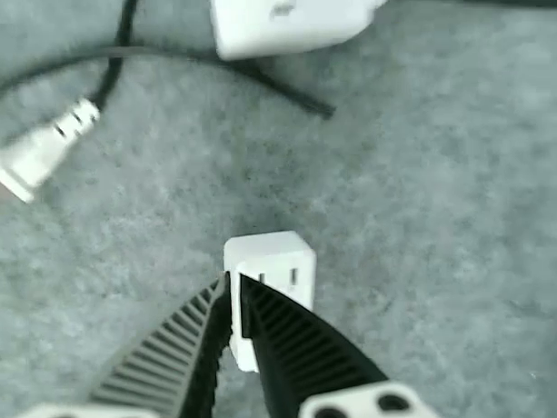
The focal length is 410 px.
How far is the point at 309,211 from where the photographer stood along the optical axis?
15.8 centimetres

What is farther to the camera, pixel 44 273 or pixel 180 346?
pixel 44 273

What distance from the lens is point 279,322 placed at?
0.099 m

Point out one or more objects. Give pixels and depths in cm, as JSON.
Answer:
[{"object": "loose plug", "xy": [43, 154], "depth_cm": 14.8}, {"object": "held socket", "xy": [279, 263], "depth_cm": 13.1}]

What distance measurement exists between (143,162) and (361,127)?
80mm

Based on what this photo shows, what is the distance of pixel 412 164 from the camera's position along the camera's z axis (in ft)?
0.499

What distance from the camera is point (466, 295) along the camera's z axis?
171mm

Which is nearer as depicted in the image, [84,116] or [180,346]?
[180,346]

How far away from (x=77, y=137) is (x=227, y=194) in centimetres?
5.7

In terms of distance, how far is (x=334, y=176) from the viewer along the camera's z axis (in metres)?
0.153

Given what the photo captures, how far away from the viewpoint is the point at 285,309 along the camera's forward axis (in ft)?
0.337

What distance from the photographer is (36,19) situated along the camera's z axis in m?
0.135

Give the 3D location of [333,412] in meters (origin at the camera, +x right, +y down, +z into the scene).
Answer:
(0.010, 0.035, 0.071)

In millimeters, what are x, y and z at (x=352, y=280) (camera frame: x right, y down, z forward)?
(30, 29, 168)

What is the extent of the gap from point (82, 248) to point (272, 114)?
0.091m

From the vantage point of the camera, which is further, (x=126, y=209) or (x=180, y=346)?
(x=126, y=209)

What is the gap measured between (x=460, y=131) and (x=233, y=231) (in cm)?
9.1

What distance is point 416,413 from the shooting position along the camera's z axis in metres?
0.071
